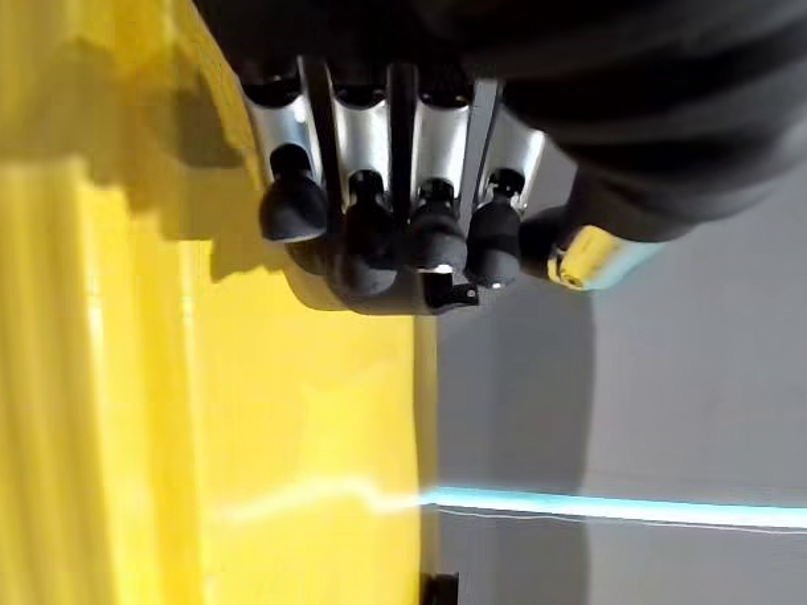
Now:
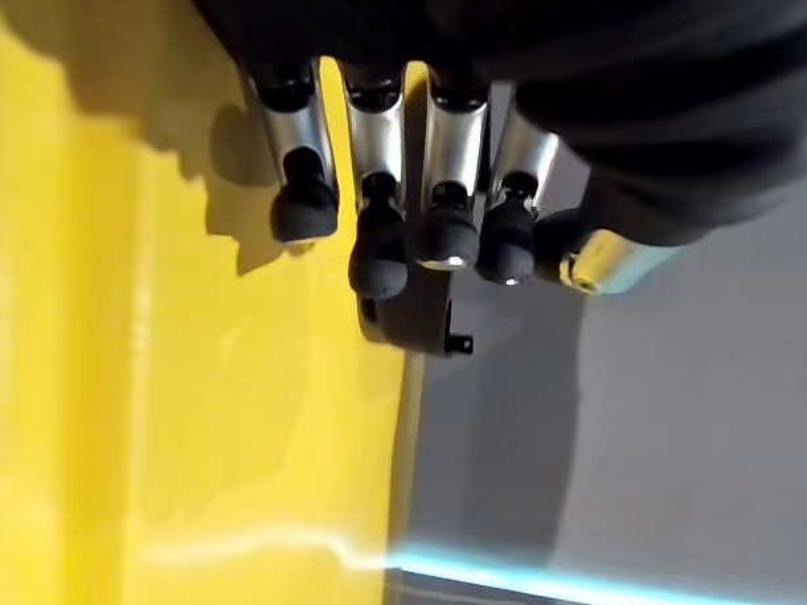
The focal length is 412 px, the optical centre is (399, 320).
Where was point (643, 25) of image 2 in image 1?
on the gripper
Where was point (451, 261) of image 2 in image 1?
moved
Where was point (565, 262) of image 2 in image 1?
on the gripper
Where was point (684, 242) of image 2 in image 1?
on the gripper
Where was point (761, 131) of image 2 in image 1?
on the gripper
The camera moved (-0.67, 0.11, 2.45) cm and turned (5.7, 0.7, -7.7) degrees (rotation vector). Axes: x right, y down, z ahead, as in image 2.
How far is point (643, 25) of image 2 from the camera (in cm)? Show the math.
Same point in image 1: it moves with the camera, so can't triangulate
Depth ≈ 4.4 cm
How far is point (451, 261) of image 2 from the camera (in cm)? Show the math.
Same point in image 1: it moved, so can't triangulate
Depth ≈ 9.9 cm
